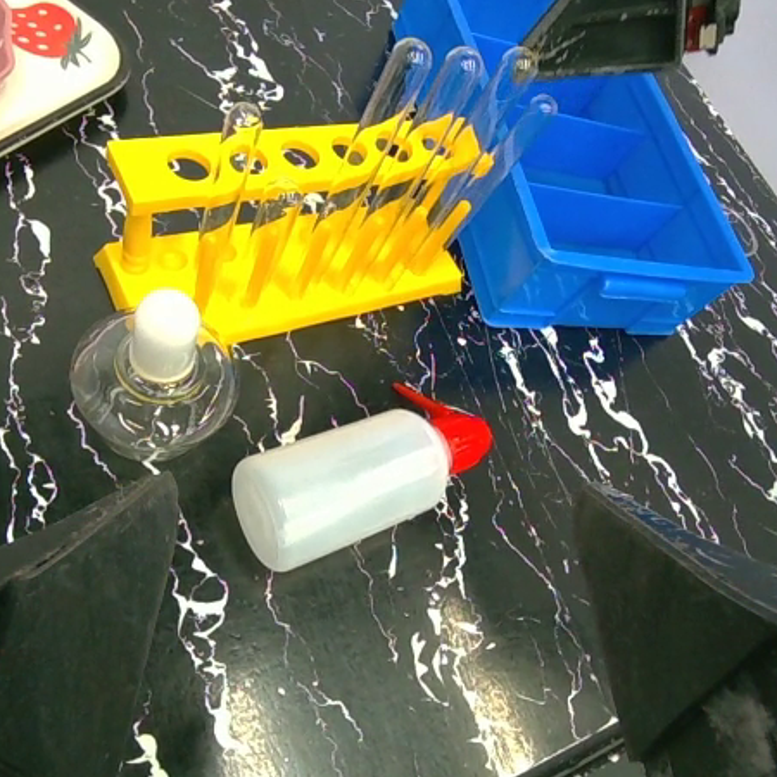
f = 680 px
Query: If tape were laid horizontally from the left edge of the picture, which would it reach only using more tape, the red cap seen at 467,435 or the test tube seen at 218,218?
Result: the red cap
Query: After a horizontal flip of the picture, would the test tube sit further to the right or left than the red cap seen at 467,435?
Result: right
